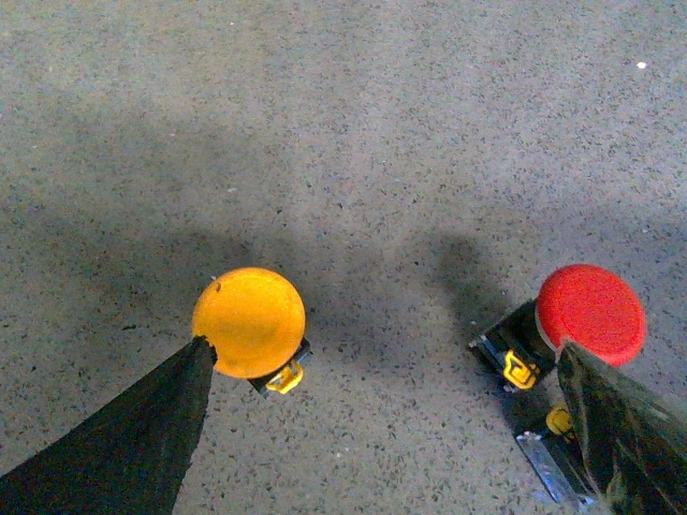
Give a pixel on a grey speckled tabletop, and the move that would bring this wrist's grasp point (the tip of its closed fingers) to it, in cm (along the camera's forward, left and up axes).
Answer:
(354, 129), offset (17.0, 0.2, 10.7)

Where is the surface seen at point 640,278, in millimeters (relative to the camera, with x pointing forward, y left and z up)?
(235, -165, -8)

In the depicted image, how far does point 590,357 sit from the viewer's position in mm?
91

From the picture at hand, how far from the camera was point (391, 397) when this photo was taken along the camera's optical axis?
20.1cm

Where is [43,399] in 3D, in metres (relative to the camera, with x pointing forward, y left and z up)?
(0.194, 0.137, -0.062)

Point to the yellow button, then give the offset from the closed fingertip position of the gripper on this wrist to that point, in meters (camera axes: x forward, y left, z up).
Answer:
(249,323), offset (0.034, 0.039, 0.002)

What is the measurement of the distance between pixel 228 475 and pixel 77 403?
0.253ft

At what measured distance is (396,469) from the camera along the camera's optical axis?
188mm

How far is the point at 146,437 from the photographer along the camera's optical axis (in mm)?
74

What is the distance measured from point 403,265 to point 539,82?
0.182m

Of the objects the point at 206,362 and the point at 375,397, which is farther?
the point at 375,397

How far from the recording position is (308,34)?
309mm

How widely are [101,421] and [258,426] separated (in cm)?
13.1

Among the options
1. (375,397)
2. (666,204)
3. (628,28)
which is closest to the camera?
(375,397)

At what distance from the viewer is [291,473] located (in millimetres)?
185

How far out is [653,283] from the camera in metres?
0.234

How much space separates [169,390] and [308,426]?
0.411 feet

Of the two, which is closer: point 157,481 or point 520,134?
point 157,481

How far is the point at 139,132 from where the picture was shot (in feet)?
0.861
